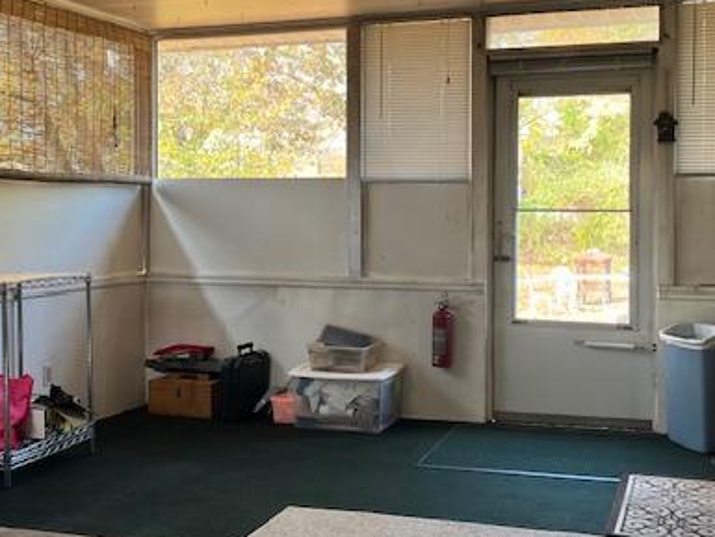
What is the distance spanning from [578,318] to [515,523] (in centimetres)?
179

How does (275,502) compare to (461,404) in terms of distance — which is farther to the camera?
(461,404)

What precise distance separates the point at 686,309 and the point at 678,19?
62.3 inches

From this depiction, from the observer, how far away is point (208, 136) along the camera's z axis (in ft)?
18.6

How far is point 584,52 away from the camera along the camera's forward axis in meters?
4.76

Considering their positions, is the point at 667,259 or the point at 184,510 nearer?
the point at 184,510

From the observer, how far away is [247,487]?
3976mm

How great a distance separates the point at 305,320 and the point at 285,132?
1193 mm

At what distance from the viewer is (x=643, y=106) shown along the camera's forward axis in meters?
4.77

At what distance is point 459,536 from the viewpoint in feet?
10.8

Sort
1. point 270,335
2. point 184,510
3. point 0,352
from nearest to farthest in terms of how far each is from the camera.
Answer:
point 184,510 → point 0,352 → point 270,335

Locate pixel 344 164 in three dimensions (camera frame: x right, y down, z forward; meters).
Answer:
(-0.08, -0.65, 5.35)

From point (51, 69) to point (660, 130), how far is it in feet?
11.0

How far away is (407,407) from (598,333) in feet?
4.00

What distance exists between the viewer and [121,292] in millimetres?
5561

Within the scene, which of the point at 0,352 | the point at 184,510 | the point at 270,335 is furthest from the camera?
the point at 270,335

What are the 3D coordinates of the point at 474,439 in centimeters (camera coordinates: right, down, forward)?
(64, 93, 472)

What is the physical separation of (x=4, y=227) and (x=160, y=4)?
59.7 inches

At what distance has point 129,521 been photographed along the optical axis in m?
3.57

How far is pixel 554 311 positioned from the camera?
501cm

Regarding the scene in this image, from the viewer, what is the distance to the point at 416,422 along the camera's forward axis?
5122mm

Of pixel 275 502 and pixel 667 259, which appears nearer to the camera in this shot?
pixel 275 502

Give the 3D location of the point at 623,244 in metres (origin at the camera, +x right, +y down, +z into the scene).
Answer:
(1.52, -0.14, 4.85)
